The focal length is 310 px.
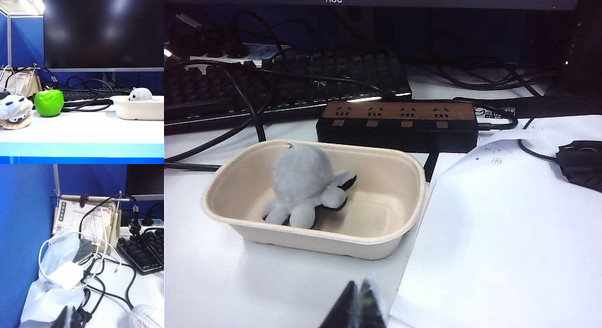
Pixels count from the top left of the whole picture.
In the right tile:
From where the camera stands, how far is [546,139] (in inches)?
15.21

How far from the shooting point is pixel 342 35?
540mm

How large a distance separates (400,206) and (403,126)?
0.351 ft

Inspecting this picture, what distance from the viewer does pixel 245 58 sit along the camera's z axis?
554 mm

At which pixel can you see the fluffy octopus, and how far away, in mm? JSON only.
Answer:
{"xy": [304, 183], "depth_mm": 246}

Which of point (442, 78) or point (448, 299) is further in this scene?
point (442, 78)

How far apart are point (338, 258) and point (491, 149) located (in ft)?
0.736

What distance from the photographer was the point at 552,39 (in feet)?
1.737

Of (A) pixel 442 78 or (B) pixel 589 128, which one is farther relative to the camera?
(A) pixel 442 78

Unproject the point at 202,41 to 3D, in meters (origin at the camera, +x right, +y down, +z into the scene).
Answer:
(-0.331, -0.219, 0.560)

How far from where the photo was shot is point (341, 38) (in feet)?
1.784

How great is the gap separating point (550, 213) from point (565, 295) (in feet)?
0.274

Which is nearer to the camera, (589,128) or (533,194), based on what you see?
(533,194)

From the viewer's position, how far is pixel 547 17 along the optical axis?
0.520 m

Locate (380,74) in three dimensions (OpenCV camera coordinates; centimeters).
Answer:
(-0.9, -12.9, 45.5)

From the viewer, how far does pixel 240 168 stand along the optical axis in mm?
300

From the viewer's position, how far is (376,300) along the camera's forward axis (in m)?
0.234

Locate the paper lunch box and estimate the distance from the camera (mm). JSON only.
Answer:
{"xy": [369, 240], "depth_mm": 220}

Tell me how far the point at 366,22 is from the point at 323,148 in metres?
0.308
